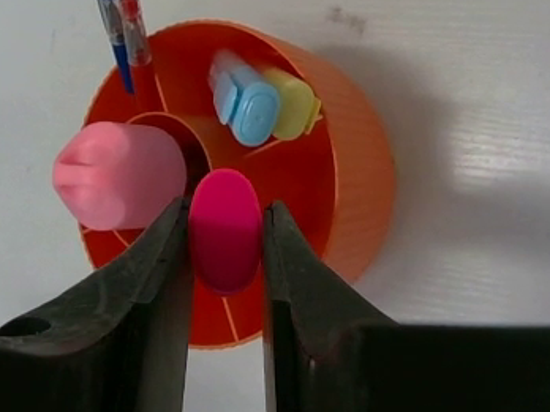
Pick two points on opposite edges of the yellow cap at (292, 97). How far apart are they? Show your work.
Real span: about 2.4 cm
Opposite edges: (288, 73), (299, 136)
Apparent span = sqrt((299 - 288)^2 + (136 - 73)^2) = 64 px
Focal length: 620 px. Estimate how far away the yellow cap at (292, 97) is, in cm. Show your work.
Depth = focal length * real span / apparent span = 620 * 2.4 / 64 = 23.2 cm
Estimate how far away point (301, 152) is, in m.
0.296
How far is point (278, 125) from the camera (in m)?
0.227
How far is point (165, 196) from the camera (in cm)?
23.7
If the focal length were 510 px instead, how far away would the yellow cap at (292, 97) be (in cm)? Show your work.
Depth = focal length * real span / apparent span = 510 * 2.4 / 64 = 19.1 cm
